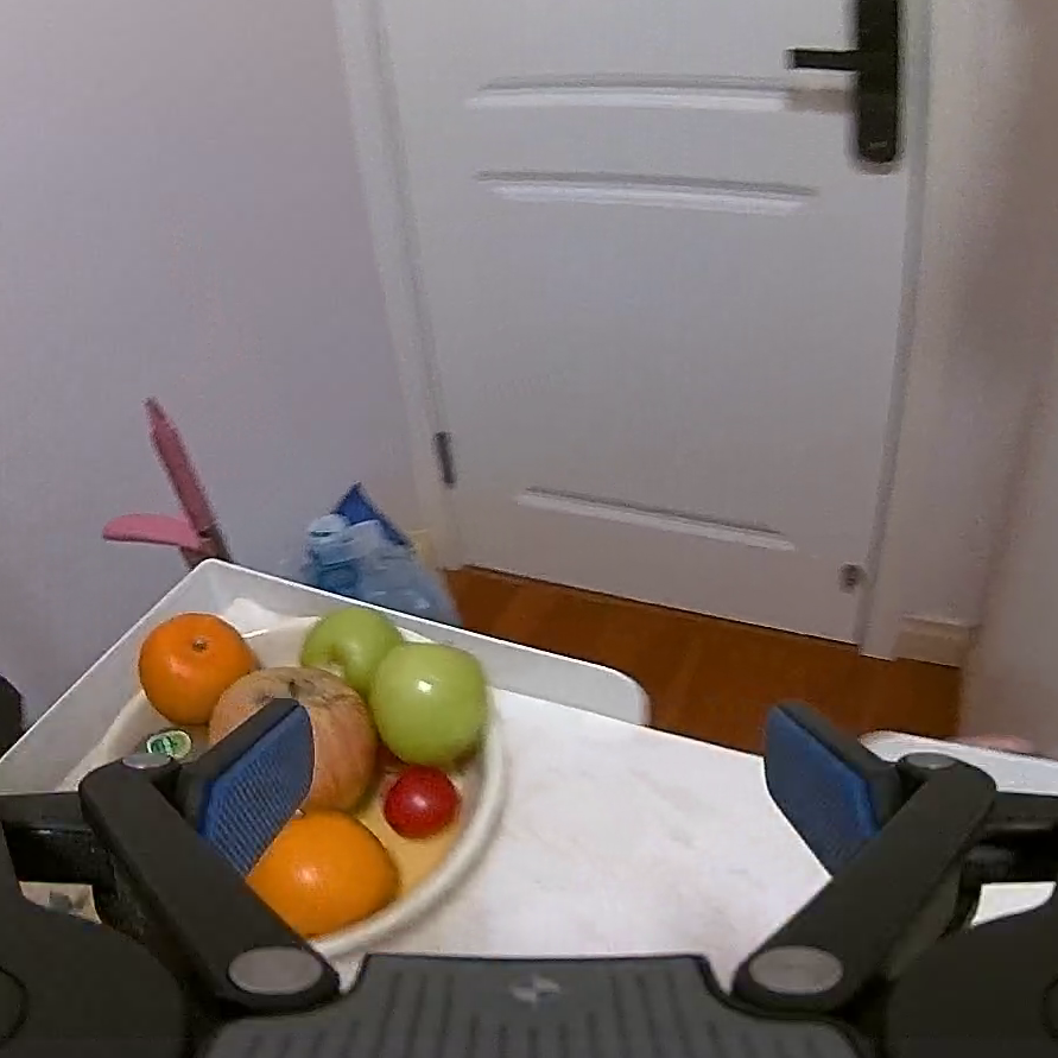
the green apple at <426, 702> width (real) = 2.1 inches.
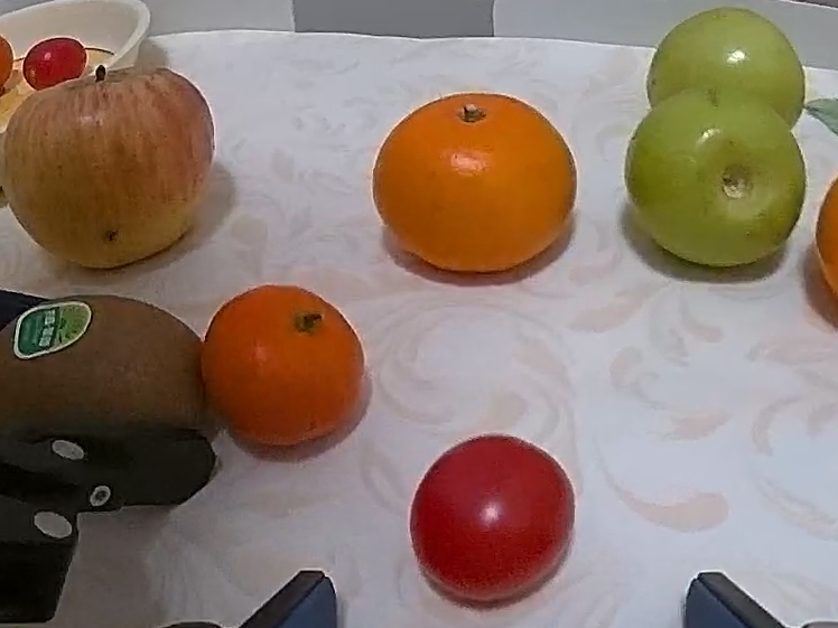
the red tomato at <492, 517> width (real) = 1.3 inches.
